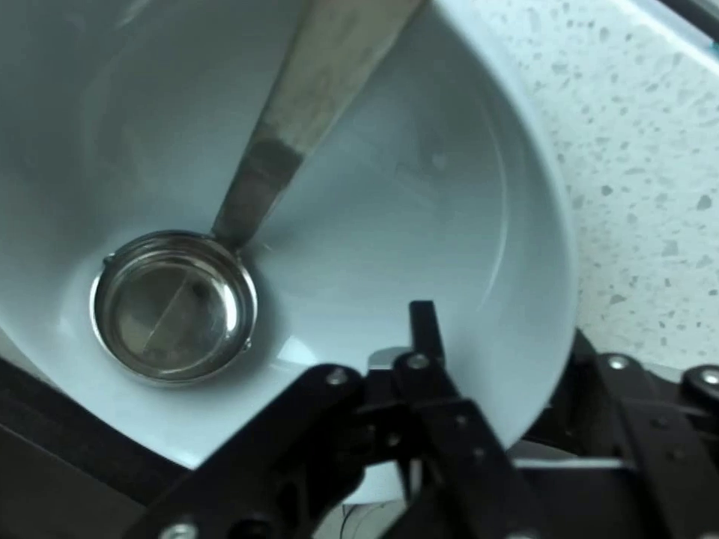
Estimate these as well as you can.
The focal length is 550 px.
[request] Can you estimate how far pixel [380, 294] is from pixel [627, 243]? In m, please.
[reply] 0.086 m
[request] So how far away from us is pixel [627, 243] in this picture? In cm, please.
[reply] 17.6 cm
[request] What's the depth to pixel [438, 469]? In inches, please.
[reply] 3.4 in
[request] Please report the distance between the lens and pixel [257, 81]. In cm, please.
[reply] 16.8 cm
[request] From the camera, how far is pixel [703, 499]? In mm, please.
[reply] 74 mm
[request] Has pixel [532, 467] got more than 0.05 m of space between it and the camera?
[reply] yes
